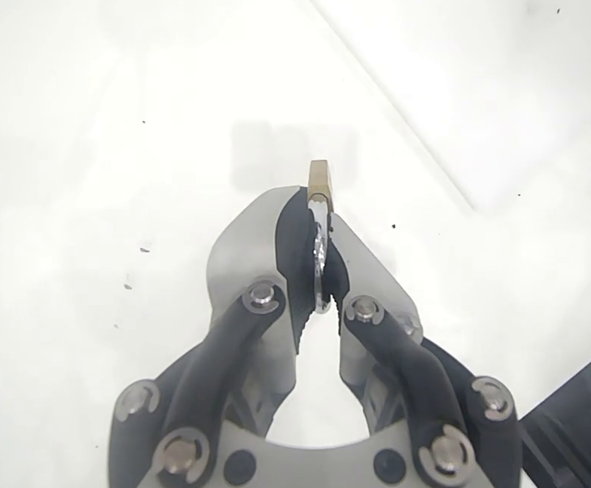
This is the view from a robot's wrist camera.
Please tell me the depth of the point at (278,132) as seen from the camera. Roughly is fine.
Approximately 19 cm.

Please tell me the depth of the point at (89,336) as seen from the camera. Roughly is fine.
Approximately 22 cm.

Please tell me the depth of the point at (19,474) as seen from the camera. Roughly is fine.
Approximately 25 cm.

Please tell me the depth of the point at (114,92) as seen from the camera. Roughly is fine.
Approximately 19 cm.

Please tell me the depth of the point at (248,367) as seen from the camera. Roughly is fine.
Approximately 8 cm.

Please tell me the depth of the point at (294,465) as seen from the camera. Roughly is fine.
Approximately 6 cm.

